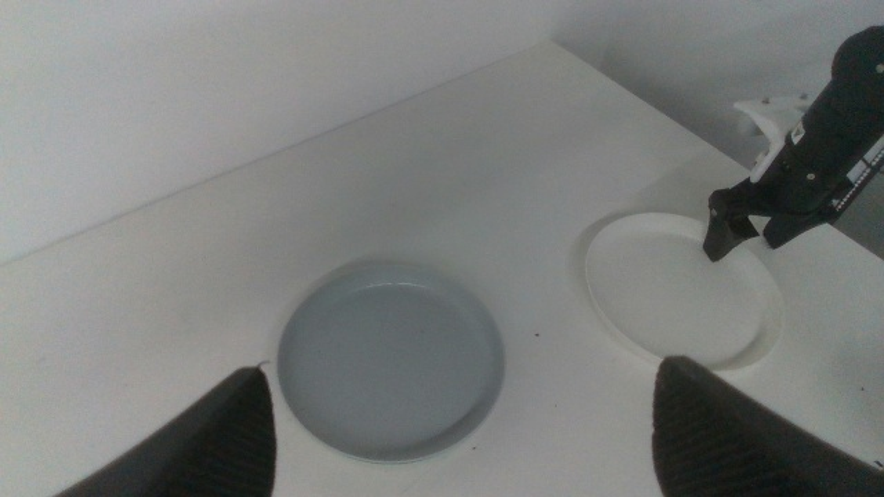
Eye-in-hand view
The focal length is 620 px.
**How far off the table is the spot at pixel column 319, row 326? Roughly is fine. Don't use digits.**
Zero centimetres

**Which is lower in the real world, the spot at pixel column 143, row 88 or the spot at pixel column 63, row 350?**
The spot at pixel column 63, row 350

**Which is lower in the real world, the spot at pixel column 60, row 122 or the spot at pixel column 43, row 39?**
The spot at pixel column 60, row 122

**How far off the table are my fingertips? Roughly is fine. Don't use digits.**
Thirty-six centimetres

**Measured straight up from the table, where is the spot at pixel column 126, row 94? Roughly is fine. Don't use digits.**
Thirteen centimetres

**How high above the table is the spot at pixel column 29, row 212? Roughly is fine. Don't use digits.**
Five centimetres

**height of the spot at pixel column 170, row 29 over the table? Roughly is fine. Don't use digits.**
Seventeen centimetres

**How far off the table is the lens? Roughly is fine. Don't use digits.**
Forty-seven centimetres

